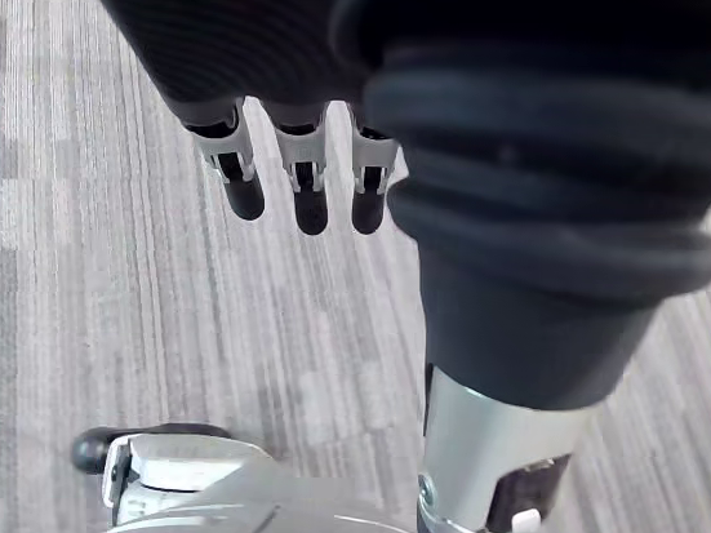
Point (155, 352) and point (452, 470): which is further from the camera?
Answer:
point (155, 352)
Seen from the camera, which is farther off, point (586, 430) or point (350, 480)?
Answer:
point (586, 430)
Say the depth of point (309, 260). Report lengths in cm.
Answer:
65.9 cm
